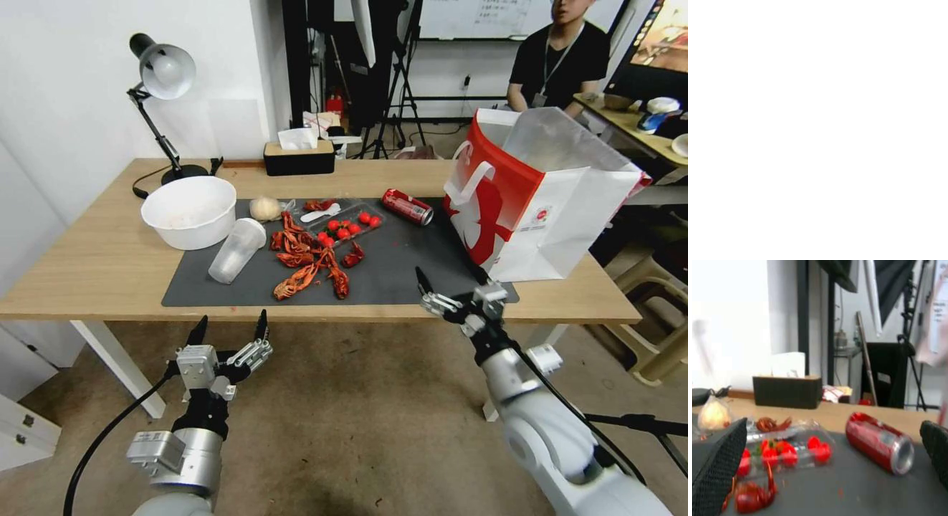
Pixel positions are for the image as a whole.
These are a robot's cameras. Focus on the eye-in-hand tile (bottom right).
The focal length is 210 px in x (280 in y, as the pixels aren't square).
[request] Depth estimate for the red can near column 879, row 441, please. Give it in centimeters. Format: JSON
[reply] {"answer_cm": 38.2}
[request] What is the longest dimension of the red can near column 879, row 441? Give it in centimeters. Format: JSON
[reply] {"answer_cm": 14.7}
